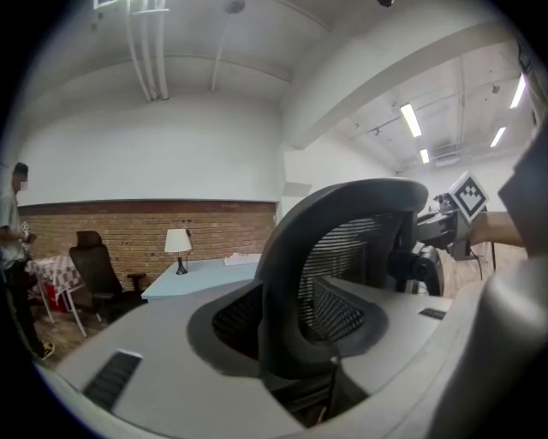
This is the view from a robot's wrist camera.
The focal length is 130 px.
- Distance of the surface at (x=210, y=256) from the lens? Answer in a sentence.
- The camera is separated from the surface at (x=210, y=256) by 122.2 centimeters.
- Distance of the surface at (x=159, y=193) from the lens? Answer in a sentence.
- The camera is separated from the surface at (x=159, y=193) by 96.4 centimeters.
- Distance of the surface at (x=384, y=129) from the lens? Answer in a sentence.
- The camera is separated from the surface at (x=384, y=129) by 196.7 centimeters.
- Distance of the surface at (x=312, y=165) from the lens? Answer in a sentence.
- The camera is separated from the surface at (x=312, y=165) by 166.6 centimeters.
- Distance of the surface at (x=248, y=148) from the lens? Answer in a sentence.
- The camera is separated from the surface at (x=248, y=148) by 140.7 centimeters.
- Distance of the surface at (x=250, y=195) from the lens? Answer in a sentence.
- The camera is separated from the surface at (x=250, y=195) by 139.7 centimeters.
